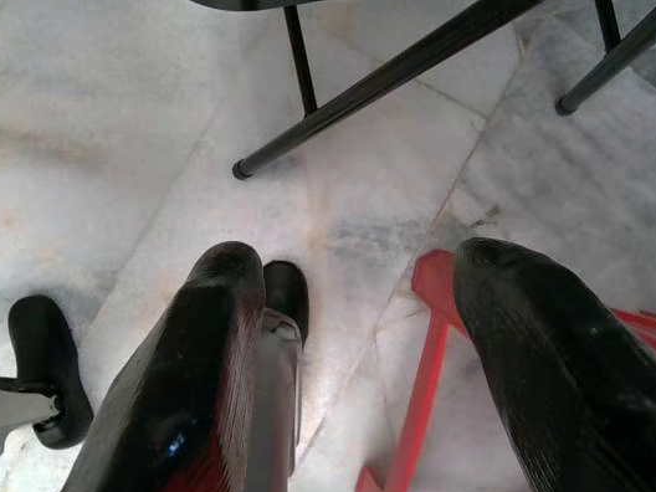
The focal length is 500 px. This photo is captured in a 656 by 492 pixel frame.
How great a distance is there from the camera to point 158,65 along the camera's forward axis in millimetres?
637

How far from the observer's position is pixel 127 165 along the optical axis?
0.637 m

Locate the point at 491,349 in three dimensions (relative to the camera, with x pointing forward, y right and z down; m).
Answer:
(0.086, 0.028, 0.017)

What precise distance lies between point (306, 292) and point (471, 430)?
27.8 cm

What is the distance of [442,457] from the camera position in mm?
660

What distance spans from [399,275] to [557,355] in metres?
0.589

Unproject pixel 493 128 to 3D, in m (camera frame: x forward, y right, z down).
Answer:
(0.657, 0.217, -0.154)

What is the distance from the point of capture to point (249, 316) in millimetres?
79

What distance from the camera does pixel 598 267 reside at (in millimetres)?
672

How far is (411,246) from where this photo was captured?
2.145 feet

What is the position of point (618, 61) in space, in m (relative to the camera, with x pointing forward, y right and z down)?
(0.486, 0.280, -0.179)

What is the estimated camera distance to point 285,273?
62.7 centimetres

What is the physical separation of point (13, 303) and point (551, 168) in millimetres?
724

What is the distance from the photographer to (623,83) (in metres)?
0.658

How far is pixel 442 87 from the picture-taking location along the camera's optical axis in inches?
25.67

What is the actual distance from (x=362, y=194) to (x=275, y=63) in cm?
20.5

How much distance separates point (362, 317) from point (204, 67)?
384 mm

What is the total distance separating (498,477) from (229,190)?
507 mm
